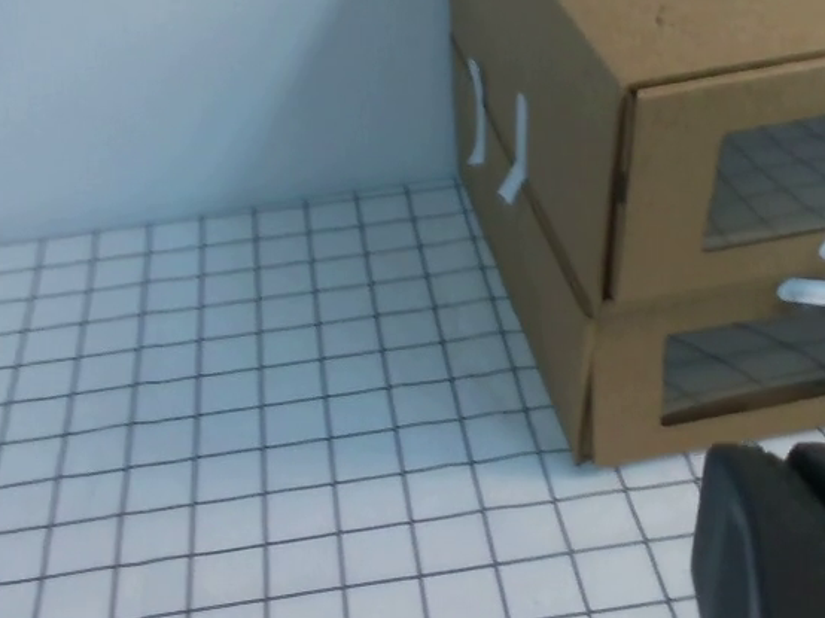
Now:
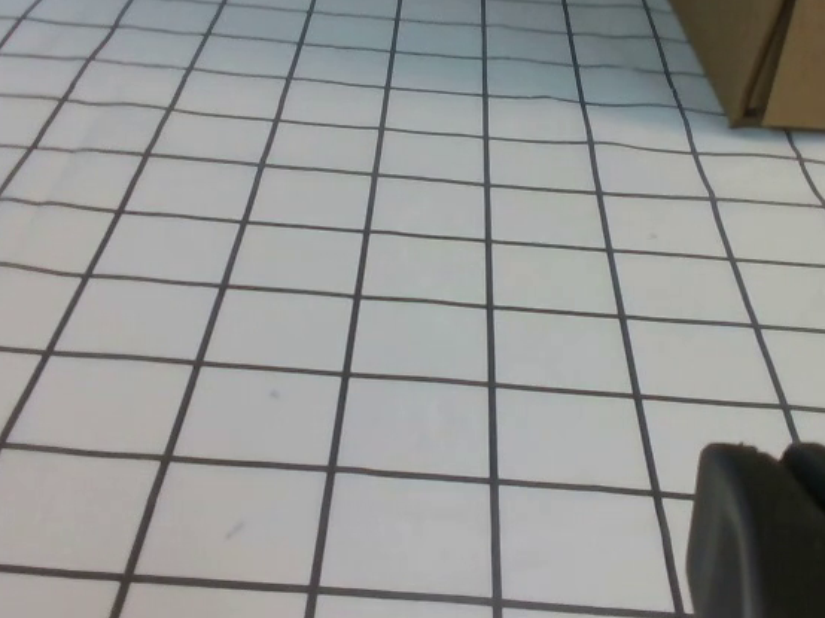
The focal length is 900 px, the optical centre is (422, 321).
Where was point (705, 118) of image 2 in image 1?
[557, 458]
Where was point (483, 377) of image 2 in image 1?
out of view
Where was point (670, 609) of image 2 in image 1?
out of view
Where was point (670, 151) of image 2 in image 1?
[538, 503]
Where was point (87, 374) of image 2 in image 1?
out of view
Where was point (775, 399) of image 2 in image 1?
out of view
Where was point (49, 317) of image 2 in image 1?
out of view
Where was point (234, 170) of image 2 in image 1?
[248, 610]
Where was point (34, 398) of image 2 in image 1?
out of view
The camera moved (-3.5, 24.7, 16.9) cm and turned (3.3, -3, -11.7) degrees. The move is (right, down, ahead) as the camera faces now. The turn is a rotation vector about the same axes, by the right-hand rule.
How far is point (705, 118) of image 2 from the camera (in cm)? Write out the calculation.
In image 1: (557, 458)
Lens distortion: small
Corrected for the turn = (557, 458) rotated by (-3.3, 3, 11.7) degrees = (570, 543)
Shift in y = 543 - 118 = 425 px
Pixels from centre = 543 - 321 = 222 px
Depth = (focal length · move down - pixels from centre · move ahead) / shift = (900 · 24.7 - 222 · 16.9) / 425 = (22230 - 3751.8) / 425 = 18478.2 / 425 = 43.5 cm
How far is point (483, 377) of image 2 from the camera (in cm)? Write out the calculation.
In image 1: out of view, so can't triangulate
Estimated depth ≈ 29.8 cm
